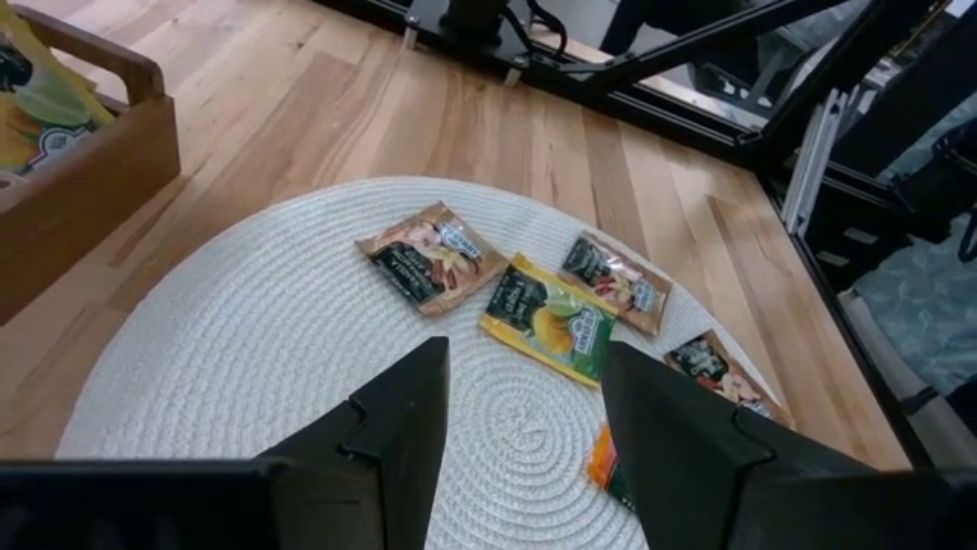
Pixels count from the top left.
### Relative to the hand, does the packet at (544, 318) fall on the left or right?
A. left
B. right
B.

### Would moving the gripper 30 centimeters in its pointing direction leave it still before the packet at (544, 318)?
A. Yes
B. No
B.

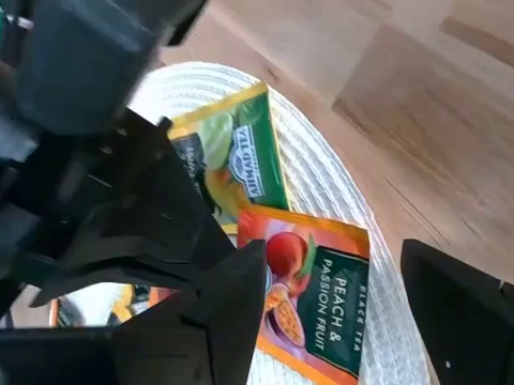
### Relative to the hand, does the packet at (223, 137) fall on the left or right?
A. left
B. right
A.

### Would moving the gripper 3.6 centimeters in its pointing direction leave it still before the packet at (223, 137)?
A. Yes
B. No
A.

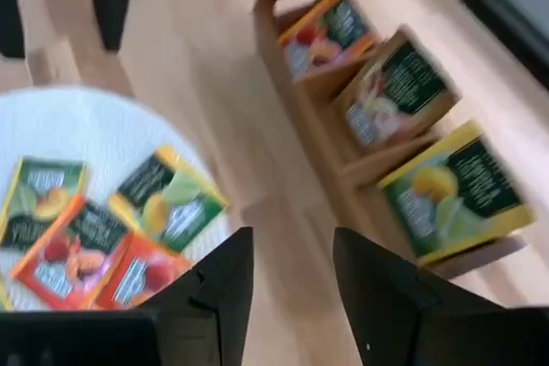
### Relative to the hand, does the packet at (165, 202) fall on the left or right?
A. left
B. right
A.

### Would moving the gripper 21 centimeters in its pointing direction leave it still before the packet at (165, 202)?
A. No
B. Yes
A.

